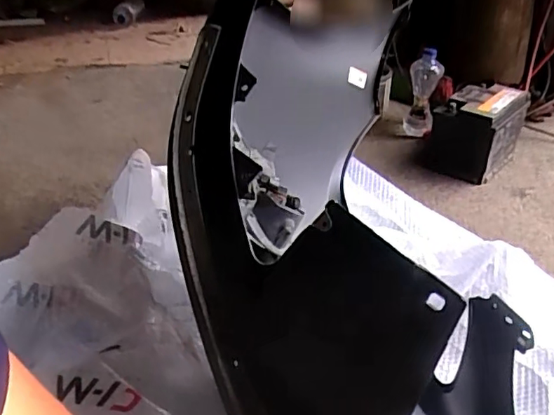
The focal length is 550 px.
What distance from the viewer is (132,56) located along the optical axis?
95.06 inches

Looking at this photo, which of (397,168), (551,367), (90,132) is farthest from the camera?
(90,132)

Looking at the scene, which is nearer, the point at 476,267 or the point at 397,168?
the point at 476,267

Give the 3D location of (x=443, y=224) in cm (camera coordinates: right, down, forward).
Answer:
(35.0, 3.6, 115.3)

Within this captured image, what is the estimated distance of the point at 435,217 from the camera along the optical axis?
46.30 inches

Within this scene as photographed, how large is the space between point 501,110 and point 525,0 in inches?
15.79

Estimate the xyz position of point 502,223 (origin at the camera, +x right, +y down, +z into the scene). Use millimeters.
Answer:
(500, 35, 1218)

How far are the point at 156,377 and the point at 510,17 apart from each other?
1245 mm

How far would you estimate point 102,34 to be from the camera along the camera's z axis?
2567 mm

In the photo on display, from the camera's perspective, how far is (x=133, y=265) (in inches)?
38.46

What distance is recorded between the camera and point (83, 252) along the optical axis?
39.15 inches

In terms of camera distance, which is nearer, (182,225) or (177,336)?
(182,225)

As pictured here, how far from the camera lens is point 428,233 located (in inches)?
45.20

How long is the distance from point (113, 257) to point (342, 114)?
0.51 metres

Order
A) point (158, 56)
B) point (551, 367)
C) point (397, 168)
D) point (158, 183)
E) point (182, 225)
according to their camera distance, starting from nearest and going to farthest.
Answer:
point (182, 225) < point (551, 367) < point (158, 183) < point (397, 168) < point (158, 56)

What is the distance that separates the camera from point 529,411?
80.9 cm

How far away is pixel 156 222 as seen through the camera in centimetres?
119.7

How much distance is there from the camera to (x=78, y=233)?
1.01 m

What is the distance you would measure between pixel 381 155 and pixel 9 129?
4.193ft

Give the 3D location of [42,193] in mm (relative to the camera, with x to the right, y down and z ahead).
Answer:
(-599, -35, 1401)

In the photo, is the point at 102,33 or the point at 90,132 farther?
the point at 102,33

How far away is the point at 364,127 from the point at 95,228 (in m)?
0.56

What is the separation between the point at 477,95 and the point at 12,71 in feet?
6.21
